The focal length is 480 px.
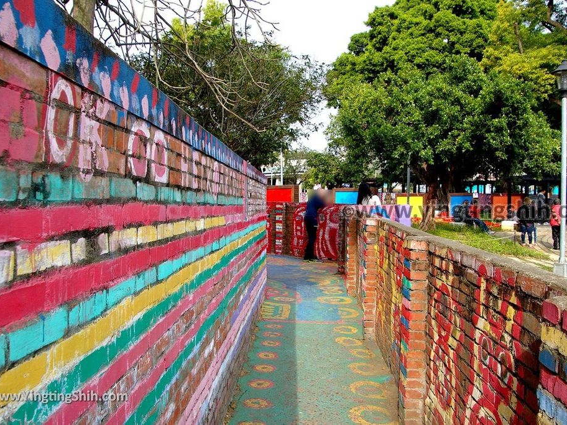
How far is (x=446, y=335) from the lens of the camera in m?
3.22

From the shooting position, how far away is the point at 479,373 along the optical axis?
8.44 ft

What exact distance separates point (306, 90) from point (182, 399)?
14321mm

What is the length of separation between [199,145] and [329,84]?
20011 millimetres

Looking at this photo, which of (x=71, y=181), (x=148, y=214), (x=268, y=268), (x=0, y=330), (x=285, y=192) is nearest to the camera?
(x=0, y=330)

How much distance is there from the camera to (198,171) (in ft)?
10.5

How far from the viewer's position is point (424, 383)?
3.77m

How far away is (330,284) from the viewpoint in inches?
403

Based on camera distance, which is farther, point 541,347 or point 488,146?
point 488,146

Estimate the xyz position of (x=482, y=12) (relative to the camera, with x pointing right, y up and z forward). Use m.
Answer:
(10.34, 10.37, 24.79)

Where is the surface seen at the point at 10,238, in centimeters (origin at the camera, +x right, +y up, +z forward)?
(-65, -6, 114)

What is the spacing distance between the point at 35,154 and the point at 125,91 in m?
0.71

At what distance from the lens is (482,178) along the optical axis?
30.1m

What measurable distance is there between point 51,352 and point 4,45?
0.79m

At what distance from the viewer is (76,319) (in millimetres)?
1440

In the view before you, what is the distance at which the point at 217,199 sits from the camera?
394 cm

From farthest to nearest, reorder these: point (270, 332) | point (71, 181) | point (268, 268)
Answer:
point (268, 268) > point (270, 332) > point (71, 181)

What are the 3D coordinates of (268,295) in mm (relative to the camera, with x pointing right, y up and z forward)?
(-276, -1567, 9049)

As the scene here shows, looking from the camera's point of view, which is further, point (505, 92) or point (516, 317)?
point (505, 92)

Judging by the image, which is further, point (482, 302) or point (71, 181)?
point (482, 302)

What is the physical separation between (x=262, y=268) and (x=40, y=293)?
6643mm

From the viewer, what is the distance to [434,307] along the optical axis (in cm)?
356

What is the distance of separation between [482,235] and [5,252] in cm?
1785
